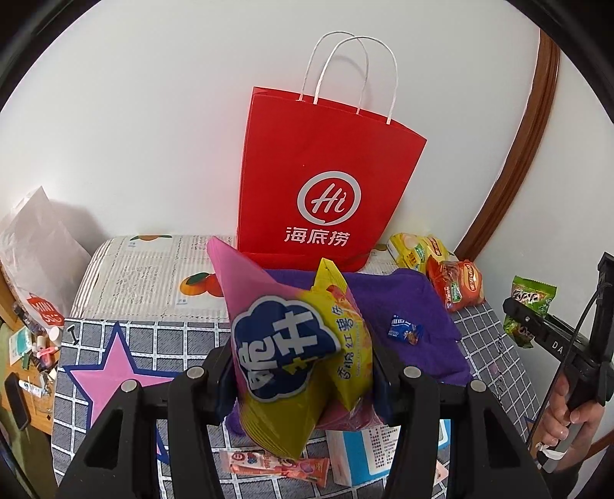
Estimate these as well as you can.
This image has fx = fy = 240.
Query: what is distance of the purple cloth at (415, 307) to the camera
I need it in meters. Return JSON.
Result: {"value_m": 0.386}
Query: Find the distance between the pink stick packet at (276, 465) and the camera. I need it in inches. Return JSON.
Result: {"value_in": 6.8}
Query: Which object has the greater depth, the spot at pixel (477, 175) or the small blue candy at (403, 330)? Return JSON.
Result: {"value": "spot at pixel (477, 175)"}
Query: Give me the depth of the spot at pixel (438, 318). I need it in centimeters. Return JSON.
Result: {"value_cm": 35.9}
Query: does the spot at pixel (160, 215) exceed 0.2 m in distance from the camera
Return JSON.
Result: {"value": true}
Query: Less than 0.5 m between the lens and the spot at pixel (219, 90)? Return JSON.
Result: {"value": true}
